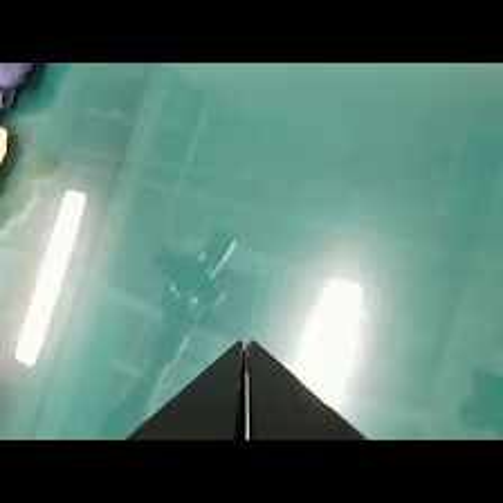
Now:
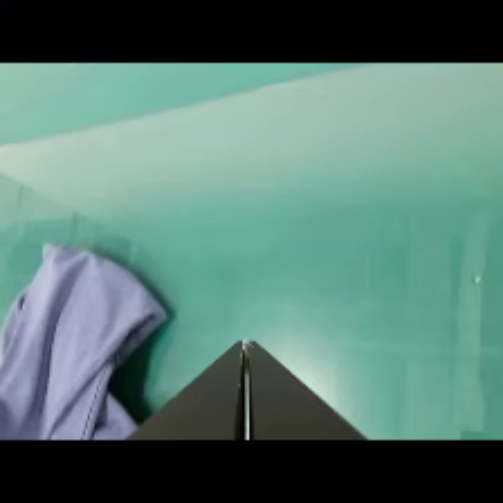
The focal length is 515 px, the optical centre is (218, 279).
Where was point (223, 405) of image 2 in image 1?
on the gripper
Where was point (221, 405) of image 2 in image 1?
on the gripper
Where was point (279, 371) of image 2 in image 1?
on the gripper
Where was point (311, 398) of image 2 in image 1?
on the gripper
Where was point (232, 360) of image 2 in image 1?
on the gripper
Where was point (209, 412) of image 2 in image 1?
on the gripper
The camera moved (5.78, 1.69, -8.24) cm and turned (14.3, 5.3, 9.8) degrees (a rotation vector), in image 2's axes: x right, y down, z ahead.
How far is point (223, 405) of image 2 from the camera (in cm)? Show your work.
Match in image 1: it moves with the camera, so can't triangulate
Depth: about 12.0 cm
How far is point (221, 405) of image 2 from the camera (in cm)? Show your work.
Match in image 1: it moves with the camera, so can't triangulate
Depth: about 12.0 cm
